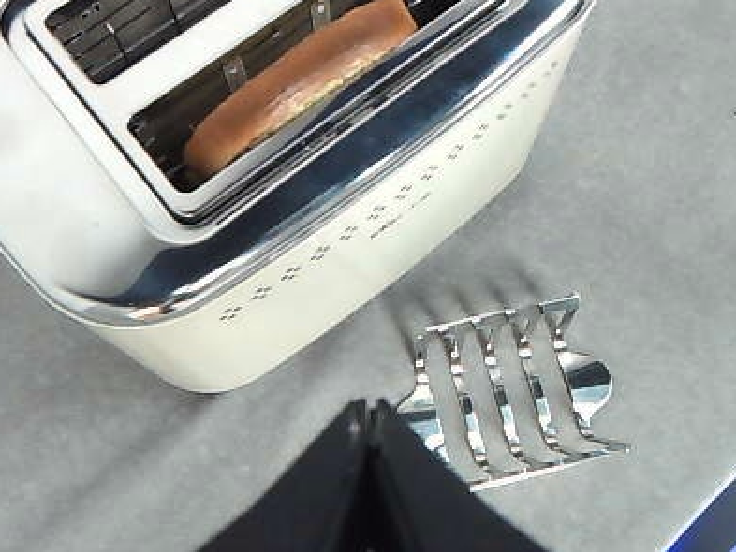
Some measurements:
**If you stretched a string from point [141, 547] straight to the rack @ [514, 384], how long would it be?**
20.6 centimeters

**Estimate depth: the rack @ [514, 384].**
44.8 centimeters

**If I'm looking through this camera, how far away is point [525, 51]?**
30.6 centimeters

**What's the spatial distance between the toaster @ [317, 236] and point [624, 199]?**
24.5 centimeters

**Which is nearer in depth, point [693, 210] or the toaster @ [317, 236]?**
the toaster @ [317, 236]

**how far is it point [525, 51] to point [693, 210]**
21.7 centimeters

**i need the depth for point [141, 547]**
42.8 centimeters

